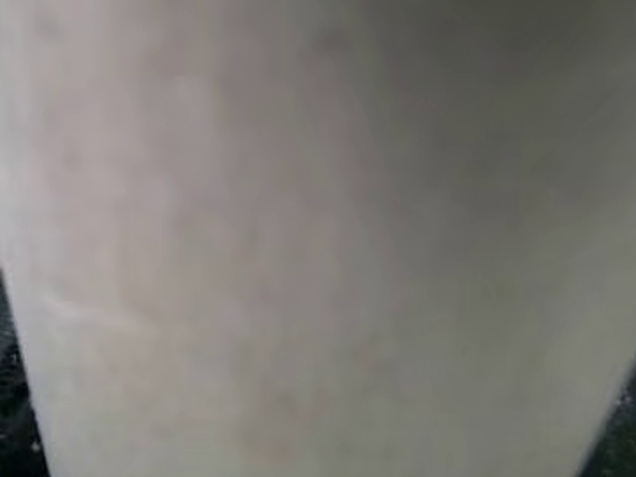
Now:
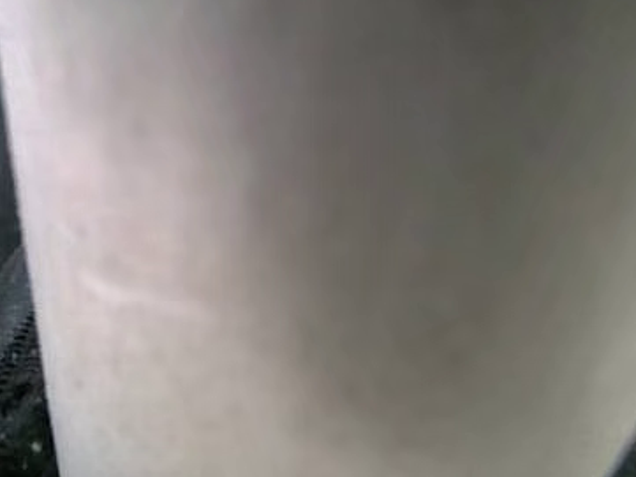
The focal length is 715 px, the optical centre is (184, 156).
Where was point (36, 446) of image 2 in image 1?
on the gripper
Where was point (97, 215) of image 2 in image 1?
moved
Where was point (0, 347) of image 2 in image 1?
on the gripper
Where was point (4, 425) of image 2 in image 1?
on the gripper
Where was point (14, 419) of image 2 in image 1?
on the gripper
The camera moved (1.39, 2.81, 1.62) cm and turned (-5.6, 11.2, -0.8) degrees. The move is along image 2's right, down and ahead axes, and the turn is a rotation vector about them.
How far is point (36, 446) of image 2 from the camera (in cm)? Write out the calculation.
Same point in image 1: it moves with the camera, so can't triangulate
Estimated depth ≈ 6.5 cm
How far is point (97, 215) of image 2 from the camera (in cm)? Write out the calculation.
Same point in image 1: it moved, so can't triangulate
Estimated depth ≈ 5.3 cm
